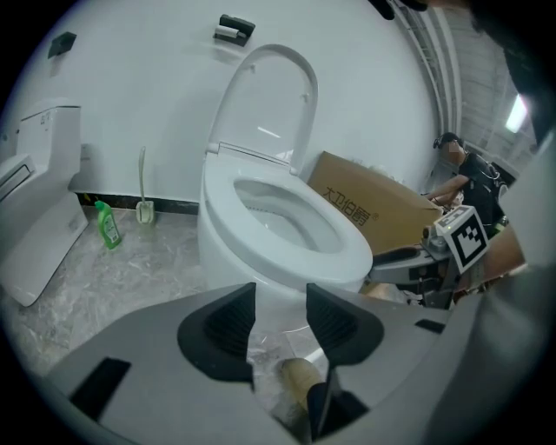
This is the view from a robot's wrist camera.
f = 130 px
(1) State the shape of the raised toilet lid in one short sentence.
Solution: The raised lid is an elongated oval.
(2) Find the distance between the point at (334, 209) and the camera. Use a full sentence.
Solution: Along the camera's viewing axis, the point at (334, 209) is 35.8 cm out.
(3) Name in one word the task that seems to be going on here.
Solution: Cleaning
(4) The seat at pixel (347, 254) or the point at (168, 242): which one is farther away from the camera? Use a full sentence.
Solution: Given the seat at pixel (347, 254) and the point at (168, 242), the farther one from the lens is the point at (168, 242).
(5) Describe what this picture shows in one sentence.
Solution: A gripper's wide-angle camera looks at a white toilet with its lid raised, with a green bottle, a toilet brush, a second white toilet and a cardboard box nearby, and people at the right.
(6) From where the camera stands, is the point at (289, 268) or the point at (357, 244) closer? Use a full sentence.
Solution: Looking at the point at (289, 268) and the point at (357, 244), what sits nearer the lens is the point at (289, 268).
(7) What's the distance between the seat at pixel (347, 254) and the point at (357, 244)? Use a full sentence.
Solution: Between the seat at pixel (347, 254) and the point at (357, 244), the distance is 4.7 cm.
